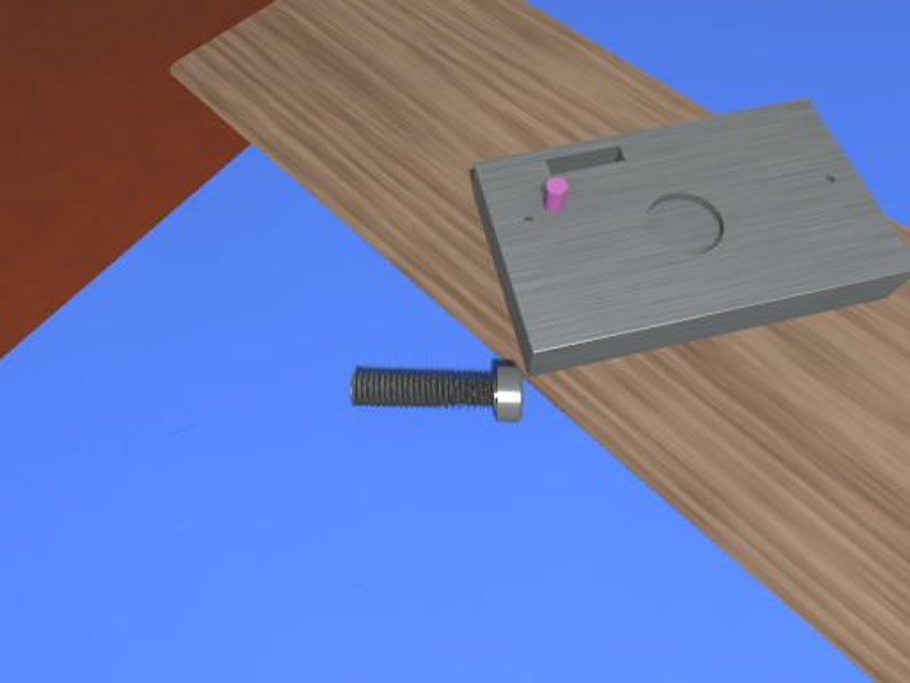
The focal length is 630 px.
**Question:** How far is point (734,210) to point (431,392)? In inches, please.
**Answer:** 7

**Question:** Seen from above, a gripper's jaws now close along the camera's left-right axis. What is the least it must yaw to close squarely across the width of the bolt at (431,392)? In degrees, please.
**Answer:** 84

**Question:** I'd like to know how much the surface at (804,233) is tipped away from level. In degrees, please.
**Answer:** 0

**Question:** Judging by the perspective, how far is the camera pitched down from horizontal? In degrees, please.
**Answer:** 63

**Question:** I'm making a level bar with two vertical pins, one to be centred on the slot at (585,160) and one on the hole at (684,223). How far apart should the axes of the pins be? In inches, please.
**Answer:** 2

